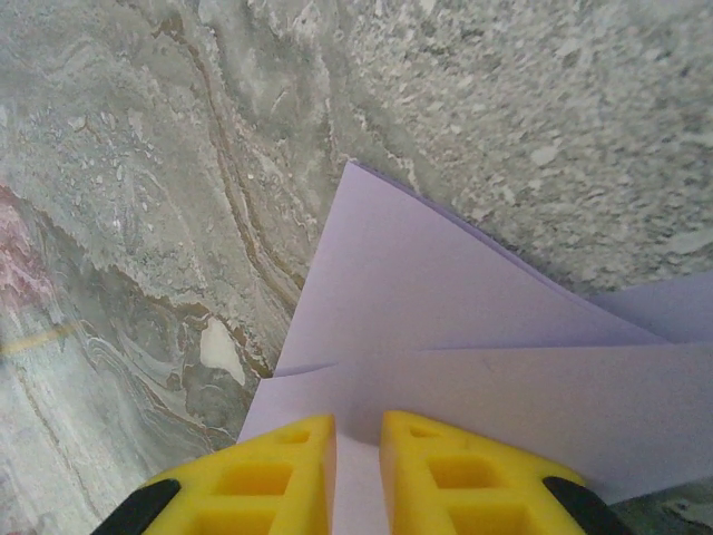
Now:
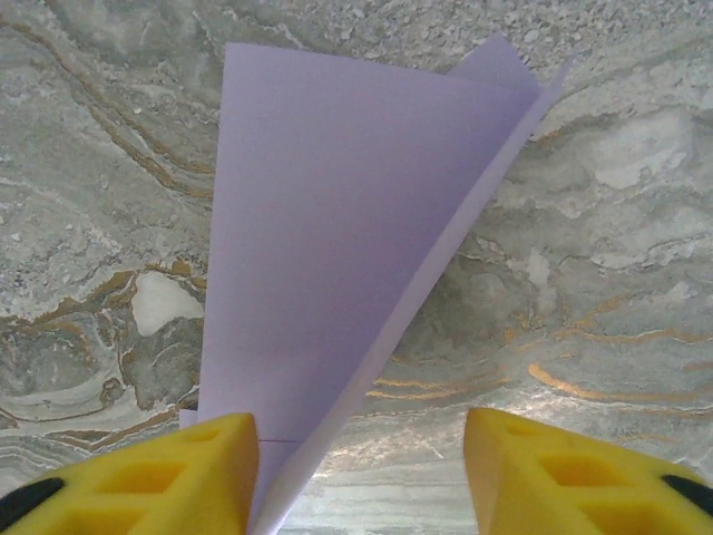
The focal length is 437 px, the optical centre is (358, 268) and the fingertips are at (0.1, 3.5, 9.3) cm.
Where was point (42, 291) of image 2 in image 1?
[155, 279]
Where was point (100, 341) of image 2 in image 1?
[176, 343]
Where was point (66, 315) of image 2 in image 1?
[163, 307]
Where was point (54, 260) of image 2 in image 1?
[166, 261]
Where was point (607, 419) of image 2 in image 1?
out of view
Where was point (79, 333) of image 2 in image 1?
[167, 327]
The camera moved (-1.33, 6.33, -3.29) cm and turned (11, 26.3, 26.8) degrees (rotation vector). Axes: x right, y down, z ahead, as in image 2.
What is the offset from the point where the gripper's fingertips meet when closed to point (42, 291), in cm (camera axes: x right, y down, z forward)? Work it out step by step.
Same point in image 1: (155, 279)
Lens distortion: small
Without the rotation = (155, 279) rotated by (-11, -26.3, -26.8) degrees = (-129, 587)
Shift in y = 587 - 291 = 296 px
Pixels from centre = 587 - 268 = 319 px
Depth = (focal length * move down - pixels from centre * move ahead) / shift = (437 * 6.33 - 319 * (-3.29)) / 296 = (2766.21 - (-1049.51)) / 296 = 3815.72 / 296 = 12.9 cm
Right of the camera = (x - centre x) * depth / focal length = (42 - 358) * 12.9 / 437 = -9.3 cm
Down from the camera = (y - centre y) * depth / focal length = (291 - 268) * 12.9 / 437 = 0.7 cm
Offset = (right, down, depth) - fingertips = (-9.3, 0.7, 12.9) - (0.1, 3.5, 9.3) = (-9.4, -2.8, 3.6) cm
Between the fingers? no
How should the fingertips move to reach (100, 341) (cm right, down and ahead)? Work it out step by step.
Same point in image 1: (176, 343)
Lens distortion: small
Without the rotation = (176, 343) rotated by (-11, -26.3, -26.8) degrees = (-51, 653)
Shift in y = 653 - 341 = 312 px
Pixels from centre = 653 - 268 = 385 px
Depth = (focal length * move down - pixels from centre * move ahead) / shift = (437 * 6.33 - 385 * (-3.29)) / 312 = (2766.21 - (-1266.65)) / 312 = 4032.86 / 312 = 12.9 cm
Right of the camera = (x - centre x) * depth / focal length = (100 - 358) * 12.9 / 437 = -7.6 cm
Down from the camera = (y - centre y) * depth / focal length = (341 - 268) * 12.9 / 437 = 2.2 cm
Offset = (right, down, depth) - fingertips = (-7.6, 2.2, 12.9) - (0.1, 3.5, 9.3) = (-7.7, -1.3, 3.6) cm
Between the fingers? no
